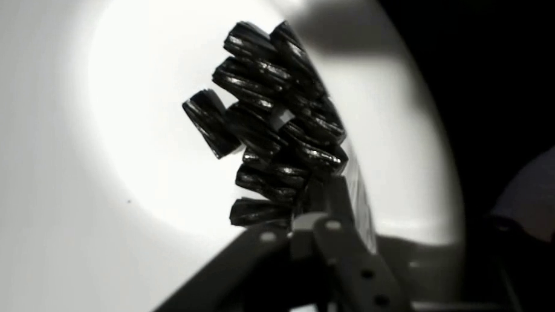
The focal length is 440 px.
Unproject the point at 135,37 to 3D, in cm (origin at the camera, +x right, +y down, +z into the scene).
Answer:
(-7.1, -5.9, 22.8)

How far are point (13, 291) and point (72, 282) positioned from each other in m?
0.027

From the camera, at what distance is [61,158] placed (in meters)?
0.258

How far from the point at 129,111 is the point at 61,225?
76 mm

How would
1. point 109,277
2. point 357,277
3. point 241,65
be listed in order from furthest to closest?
1. point 109,277
2. point 241,65
3. point 357,277

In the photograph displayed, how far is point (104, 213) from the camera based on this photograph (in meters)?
0.266

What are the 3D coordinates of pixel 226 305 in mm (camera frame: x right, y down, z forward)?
(-11, 32, 95)

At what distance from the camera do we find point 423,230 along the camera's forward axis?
11.6 cm

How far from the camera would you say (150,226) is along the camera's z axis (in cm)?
27.0

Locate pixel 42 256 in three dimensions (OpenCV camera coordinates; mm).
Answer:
(-128, 55, 252)

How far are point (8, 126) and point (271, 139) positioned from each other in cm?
13.9

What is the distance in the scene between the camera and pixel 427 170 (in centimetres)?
11.2

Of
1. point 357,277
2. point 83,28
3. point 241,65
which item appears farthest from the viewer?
point 83,28

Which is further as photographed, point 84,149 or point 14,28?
point 84,149

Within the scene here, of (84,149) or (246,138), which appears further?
(84,149)

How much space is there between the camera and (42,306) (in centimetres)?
24.7

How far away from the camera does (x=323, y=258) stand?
0.111 meters

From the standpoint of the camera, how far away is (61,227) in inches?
10.16

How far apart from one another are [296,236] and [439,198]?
0.137ft

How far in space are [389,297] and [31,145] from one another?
0.738 ft

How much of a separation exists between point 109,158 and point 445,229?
0.207m

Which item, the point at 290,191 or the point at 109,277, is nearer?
the point at 290,191

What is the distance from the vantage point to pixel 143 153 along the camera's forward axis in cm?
26.0
